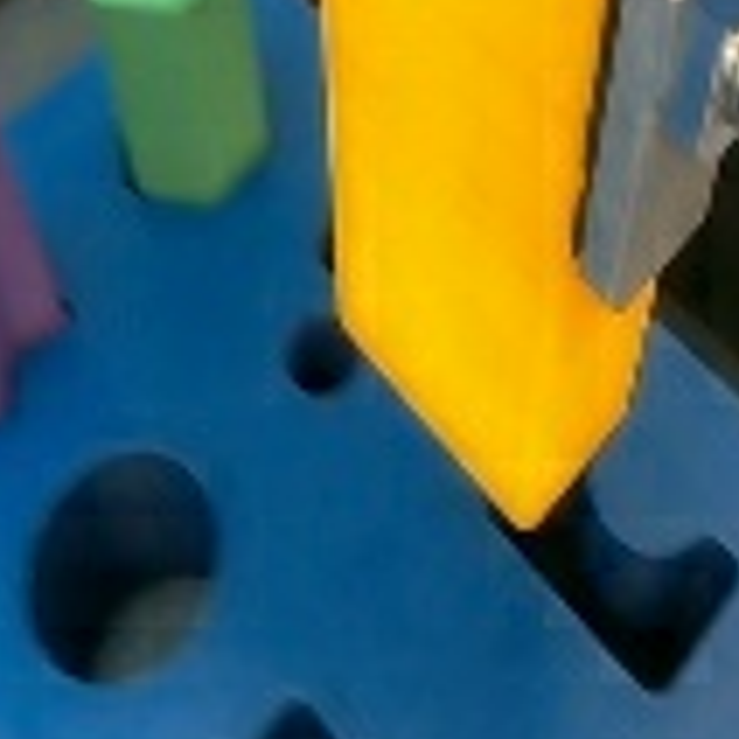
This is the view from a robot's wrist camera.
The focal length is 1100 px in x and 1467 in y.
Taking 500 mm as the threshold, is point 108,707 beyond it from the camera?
No
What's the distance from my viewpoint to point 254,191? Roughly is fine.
288 mm
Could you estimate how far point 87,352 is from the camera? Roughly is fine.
270 mm
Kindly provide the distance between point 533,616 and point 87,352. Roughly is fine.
118 mm
